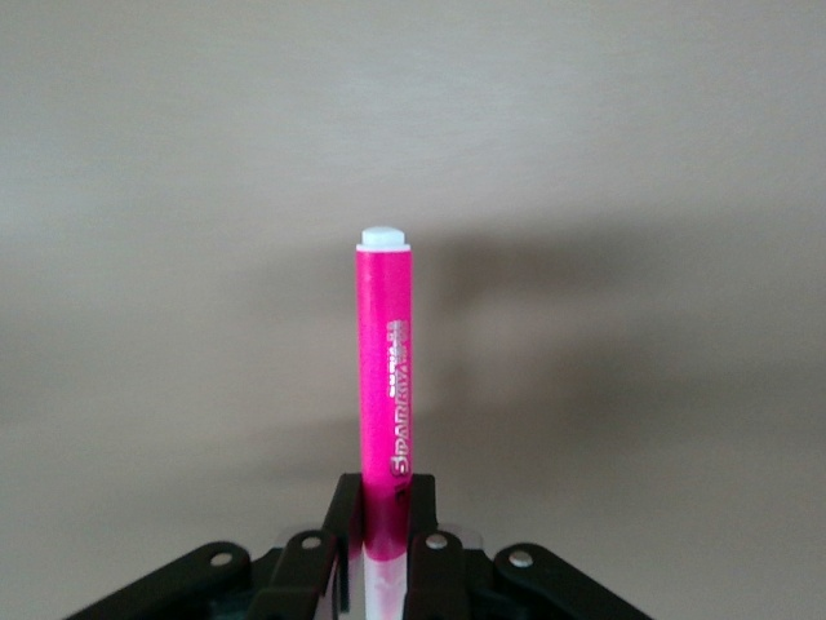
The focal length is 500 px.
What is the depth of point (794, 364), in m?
0.196
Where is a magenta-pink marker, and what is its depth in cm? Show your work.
Pixel: (383, 363)
Endpoints: (360, 423), (412, 423)
Size in the image = 412 - 360 = 52 px
Physical size: about 1.5 cm
Distance from the camera = focal length * physical size / size in the image = 500 * 1.5 / 52 = 14.4 cm
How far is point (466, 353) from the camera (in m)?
0.208
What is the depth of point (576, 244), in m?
0.192
